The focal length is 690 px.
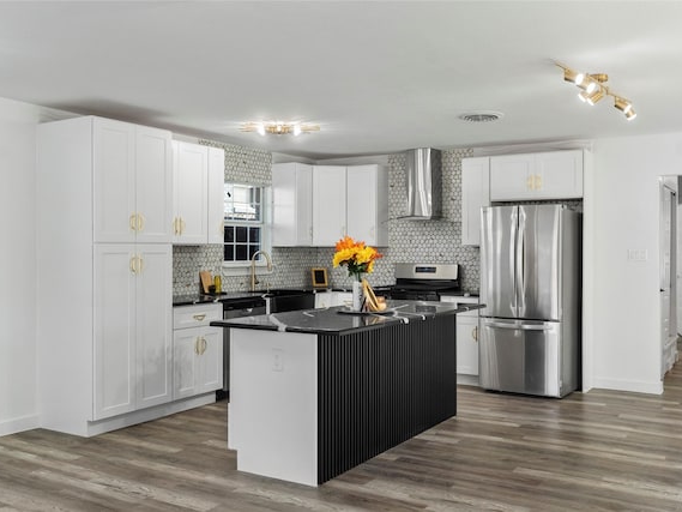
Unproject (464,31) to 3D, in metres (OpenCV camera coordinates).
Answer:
(0.63, -1.15, 3.53)

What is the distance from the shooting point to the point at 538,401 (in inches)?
244

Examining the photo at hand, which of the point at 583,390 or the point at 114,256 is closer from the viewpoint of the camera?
the point at 114,256

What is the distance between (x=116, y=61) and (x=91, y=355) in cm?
210

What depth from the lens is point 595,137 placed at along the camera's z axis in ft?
21.9

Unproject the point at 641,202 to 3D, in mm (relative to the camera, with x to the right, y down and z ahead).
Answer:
(2879, -516, 6597)

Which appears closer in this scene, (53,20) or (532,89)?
(53,20)

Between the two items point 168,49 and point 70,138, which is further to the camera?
point 70,138

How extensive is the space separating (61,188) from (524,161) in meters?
4.25

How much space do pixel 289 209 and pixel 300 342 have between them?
378 cm

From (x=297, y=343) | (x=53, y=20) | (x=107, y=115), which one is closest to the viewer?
(x=53, y=20)

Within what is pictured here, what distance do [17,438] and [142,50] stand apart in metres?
2.92

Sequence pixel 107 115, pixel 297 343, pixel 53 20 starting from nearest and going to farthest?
pixel 53 20
pixel 297 343
pixel 107 115

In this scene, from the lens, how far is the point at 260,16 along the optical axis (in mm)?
3294

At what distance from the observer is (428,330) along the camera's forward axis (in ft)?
17.2

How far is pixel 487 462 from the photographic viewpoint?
4342 mm

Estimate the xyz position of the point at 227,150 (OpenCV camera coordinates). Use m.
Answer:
(-1.17, -1.08, 7.04)

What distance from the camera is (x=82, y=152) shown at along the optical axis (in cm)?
496

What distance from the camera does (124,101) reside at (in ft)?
16.7

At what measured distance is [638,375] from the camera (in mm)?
6593

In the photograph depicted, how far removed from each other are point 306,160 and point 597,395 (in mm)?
4133

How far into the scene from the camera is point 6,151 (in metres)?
4.99

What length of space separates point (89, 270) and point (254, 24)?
2.40 meters
